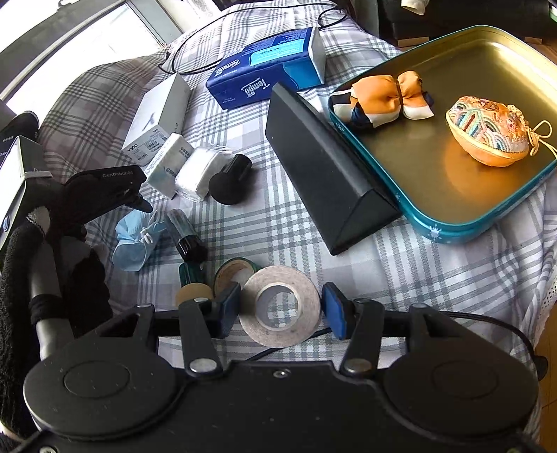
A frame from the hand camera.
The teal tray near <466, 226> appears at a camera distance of 13.7 centimeters.
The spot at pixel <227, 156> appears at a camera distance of 31.4 centimeters.
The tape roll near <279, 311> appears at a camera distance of 20.5 centimeters.
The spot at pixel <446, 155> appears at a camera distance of 19.8 centimeters.
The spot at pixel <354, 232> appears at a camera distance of 18.7 centimeters.
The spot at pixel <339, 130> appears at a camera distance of 23.9 centimeters.
